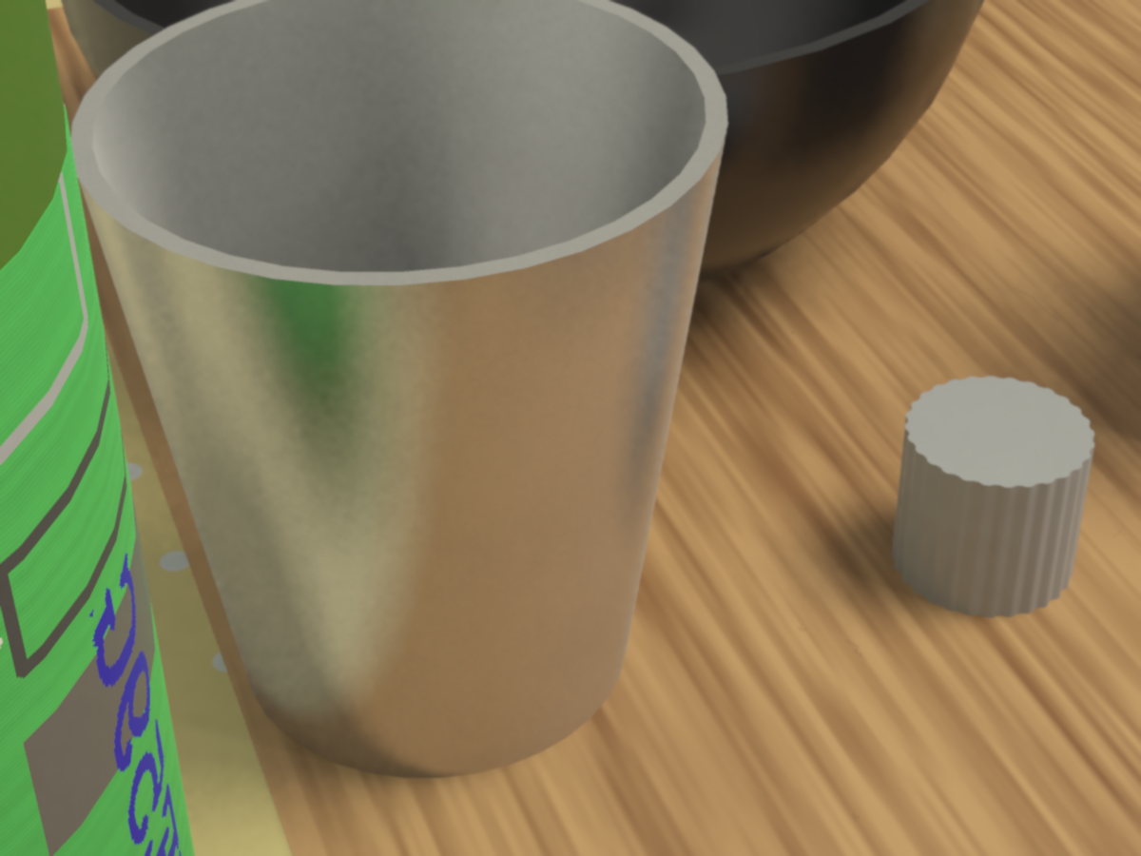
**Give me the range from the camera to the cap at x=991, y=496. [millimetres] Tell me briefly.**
Roughly 339 mm.

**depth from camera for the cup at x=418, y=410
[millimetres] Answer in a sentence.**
The cup at x=418, y=410 sits about 271 mm away.

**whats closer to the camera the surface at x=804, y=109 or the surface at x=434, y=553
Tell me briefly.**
The surface at x=434, y=553, I think.

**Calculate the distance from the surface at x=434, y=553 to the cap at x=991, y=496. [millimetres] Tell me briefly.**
~100 mm

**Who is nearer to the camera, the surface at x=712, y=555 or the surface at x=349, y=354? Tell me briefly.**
The surface at x=349, y=354.

